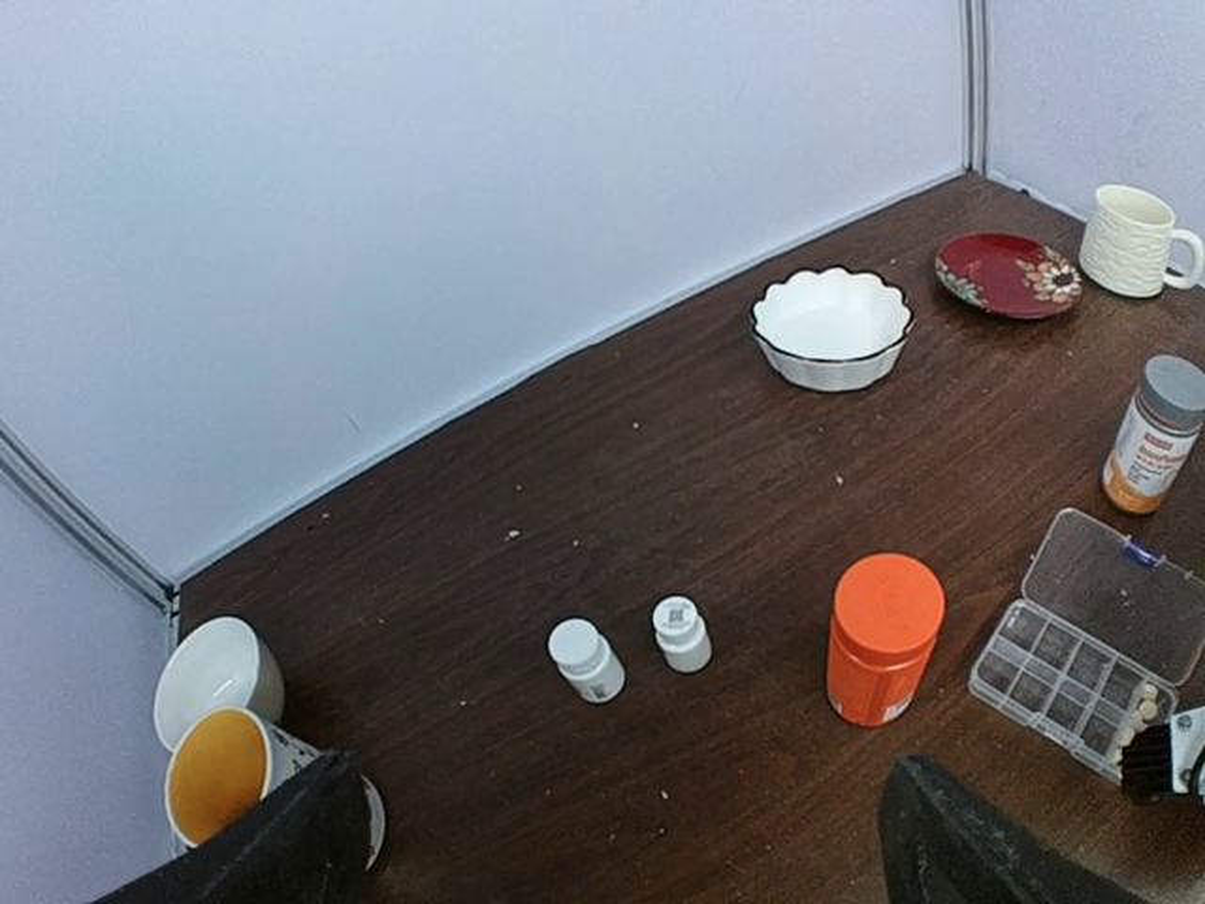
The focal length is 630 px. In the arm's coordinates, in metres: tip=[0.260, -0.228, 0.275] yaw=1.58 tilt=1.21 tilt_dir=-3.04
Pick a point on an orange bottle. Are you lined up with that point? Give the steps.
Orange bottle: pixel (889, 607)
Going straight down, the gripper lands: below the image
Offset right in the image ≈ 0.085 m
Offset up in the image ≈ 0.113 m
Image right, in the arm's axes = (cos(yaw), sin(yaw)) = (cos(1.58), sin(1.58)) = (-0.009, 1.000)
Image up, in the arm's axes = (-sin(yaw), cos(yaw)) = (-1.000, -0.009)
Move = offset right * image right + offset up * image up = 0.085 * (-0.009, 1.000) + 0.113 * (-1.000, -0.009) = (-0.114, 0.084) m
New position = tip + move = (0.260, -0.228) + (-0.114, 0.084) = (0.146, -0.144) m
Length of the move = sqrt((-0.114)^2 + 0.084^2) = 0.142 m
Lined up (within 0.02 m)? 0.142 >= 0.02, so no
